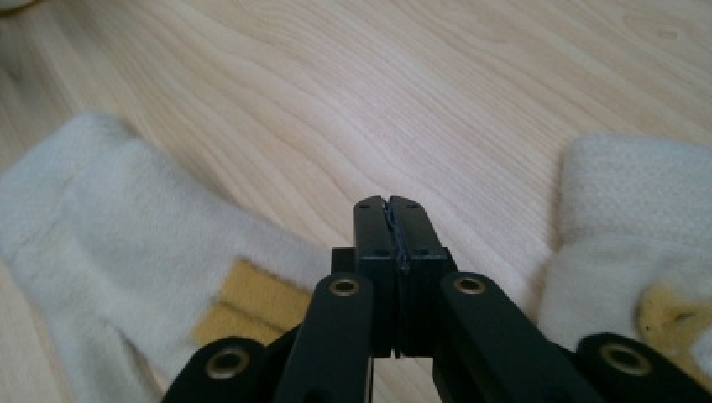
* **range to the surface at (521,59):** 199 millimeters
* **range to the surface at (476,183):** 172 millimeters
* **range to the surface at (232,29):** 229 millimeters
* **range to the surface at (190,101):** 208 millimeters
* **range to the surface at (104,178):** 159 millimeters
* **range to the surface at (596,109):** 182 millimeters
